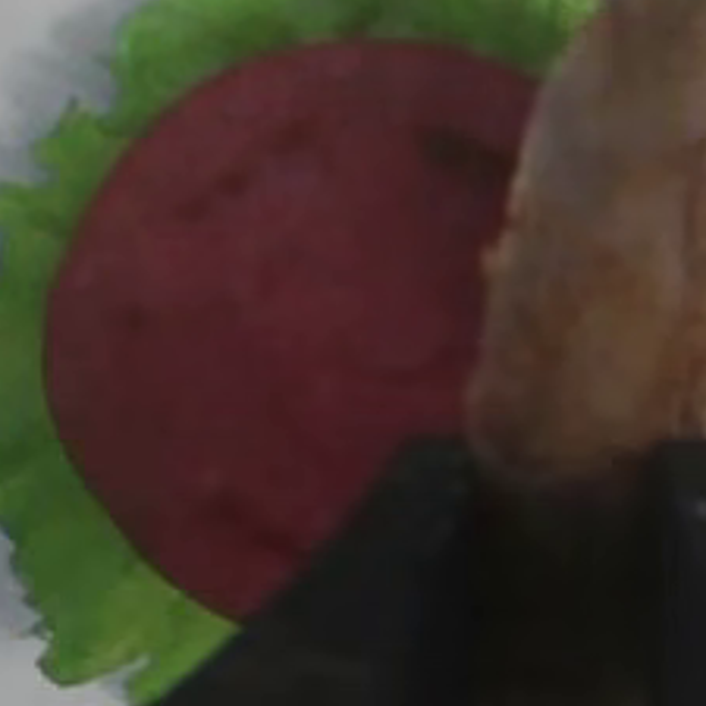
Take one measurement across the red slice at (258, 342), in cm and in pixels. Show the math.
Actual size: about 7.8 cm
Edge pixels: (201, 600), (324, 46)
Size in pixels = sqrt((324 - 201)^2 + (600 - 46)^2) = 567 px
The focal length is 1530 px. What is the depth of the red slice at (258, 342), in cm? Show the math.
Distance = focal length * actual size / size in pixels = 1530 * 7.8 / 567 = 21.0 cm
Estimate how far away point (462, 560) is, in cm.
10.2
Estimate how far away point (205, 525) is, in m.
0.211
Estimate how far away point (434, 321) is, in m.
0.209
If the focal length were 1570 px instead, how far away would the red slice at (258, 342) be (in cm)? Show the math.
Distance = focal length * actual size / size in pixels = 1570 * 7.8 / 567 = 21.6 cm
